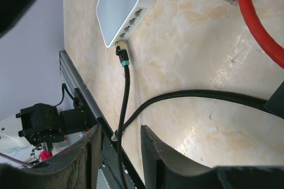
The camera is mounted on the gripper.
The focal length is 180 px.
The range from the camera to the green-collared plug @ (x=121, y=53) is 24.6 centimetres.
